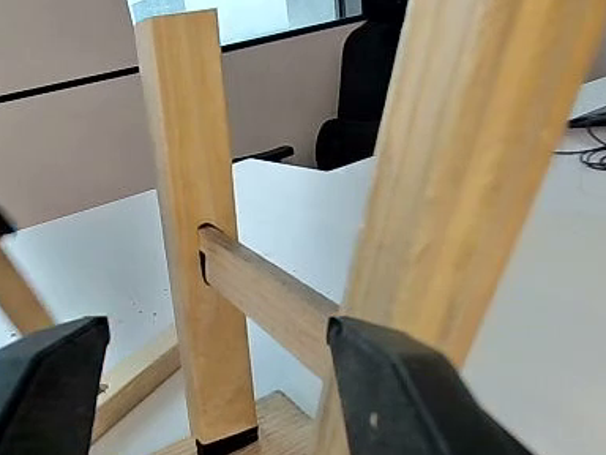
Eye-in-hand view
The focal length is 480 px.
Figure out whether the surface at (534, 90) or the surface at (130, 313) is nearer the camera.
the surface at (534, 90)
depth of the surface at (551, 97)
Report lengths in mm.
104 mm
From the camera's point of view, which is nearer: the surface at (485, 161) or the surface at (600, 160)?
the surface at (485, 161)
